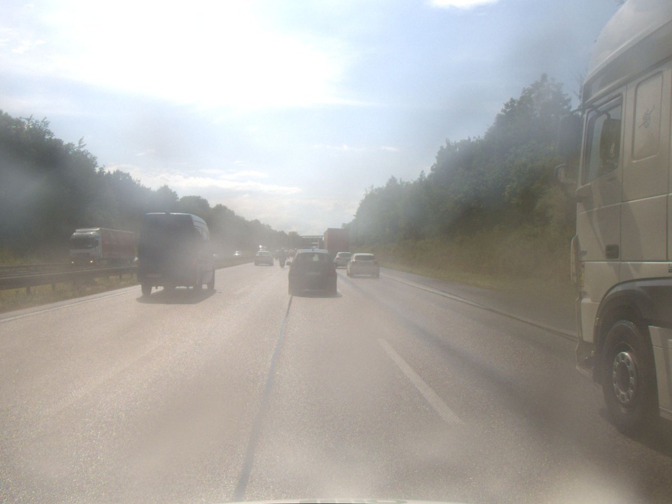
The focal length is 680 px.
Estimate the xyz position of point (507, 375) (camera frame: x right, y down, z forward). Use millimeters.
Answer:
(2137, 1460, 8508)

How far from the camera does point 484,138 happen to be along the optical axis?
74325 millimetres

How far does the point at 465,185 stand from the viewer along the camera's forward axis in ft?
200

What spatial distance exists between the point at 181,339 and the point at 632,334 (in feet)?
24.9

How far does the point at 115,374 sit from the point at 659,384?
598 centimetres

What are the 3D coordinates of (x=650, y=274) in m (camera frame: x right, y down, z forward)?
(2.55, 0.18, 5.58)

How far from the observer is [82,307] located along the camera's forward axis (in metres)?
17.5

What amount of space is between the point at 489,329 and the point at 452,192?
55.9 m

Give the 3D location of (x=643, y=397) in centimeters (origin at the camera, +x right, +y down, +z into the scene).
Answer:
(251, 114, 563)

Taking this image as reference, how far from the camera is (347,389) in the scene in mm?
7517

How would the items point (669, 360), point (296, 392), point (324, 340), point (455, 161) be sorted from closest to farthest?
point (669, 360)
point (296, 392)
point (324, 340)
point (455, 161)

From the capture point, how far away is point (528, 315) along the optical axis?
55.1ft

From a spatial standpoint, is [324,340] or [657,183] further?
[324,340]

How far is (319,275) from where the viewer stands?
23.4 m

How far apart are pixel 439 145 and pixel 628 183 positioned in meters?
72.6

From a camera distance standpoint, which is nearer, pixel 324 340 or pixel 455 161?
pixel 324 340

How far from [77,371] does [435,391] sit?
4.37 meters

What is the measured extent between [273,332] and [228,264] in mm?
51977

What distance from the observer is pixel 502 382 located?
7929mm

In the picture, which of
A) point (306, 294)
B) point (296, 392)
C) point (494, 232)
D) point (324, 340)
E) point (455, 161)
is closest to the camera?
point (296, 392)

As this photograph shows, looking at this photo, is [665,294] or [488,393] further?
[488,393]

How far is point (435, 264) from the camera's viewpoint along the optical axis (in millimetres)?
60205

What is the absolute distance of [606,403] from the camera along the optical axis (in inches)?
275
